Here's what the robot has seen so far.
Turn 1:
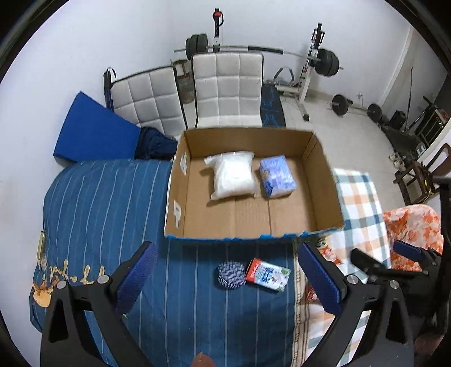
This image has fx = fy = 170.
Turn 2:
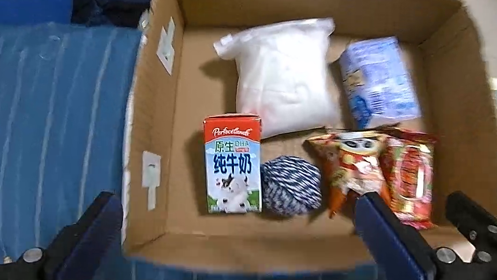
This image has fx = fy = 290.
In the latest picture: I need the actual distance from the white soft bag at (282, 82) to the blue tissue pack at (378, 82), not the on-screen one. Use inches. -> 4.5 inches.
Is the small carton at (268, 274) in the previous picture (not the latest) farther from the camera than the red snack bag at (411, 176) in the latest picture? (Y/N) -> Y.
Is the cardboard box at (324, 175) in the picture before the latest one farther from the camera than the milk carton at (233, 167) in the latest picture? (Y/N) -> Y.
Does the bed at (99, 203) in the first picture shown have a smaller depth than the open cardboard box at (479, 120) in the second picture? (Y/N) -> N.
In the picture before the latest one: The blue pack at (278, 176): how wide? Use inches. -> 3.2 inches.
